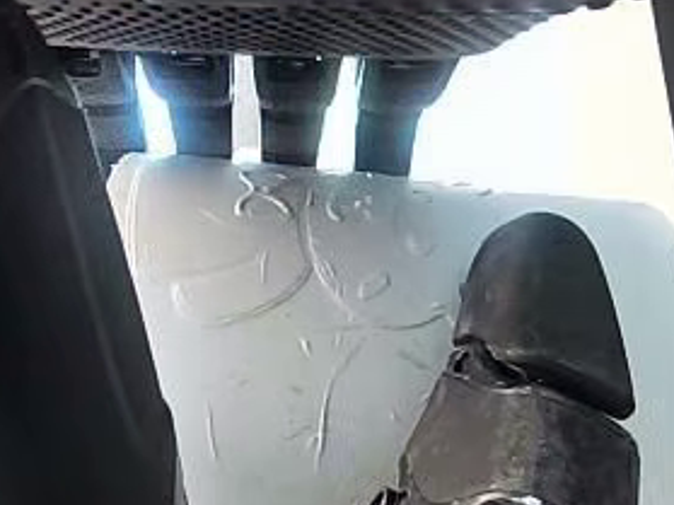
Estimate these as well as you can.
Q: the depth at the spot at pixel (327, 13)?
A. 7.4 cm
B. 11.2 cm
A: A
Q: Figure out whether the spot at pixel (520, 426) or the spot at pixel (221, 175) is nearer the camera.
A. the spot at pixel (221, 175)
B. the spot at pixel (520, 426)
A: B
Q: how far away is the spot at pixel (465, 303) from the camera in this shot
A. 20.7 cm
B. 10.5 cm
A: B
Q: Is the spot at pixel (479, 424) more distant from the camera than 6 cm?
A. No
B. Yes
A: B
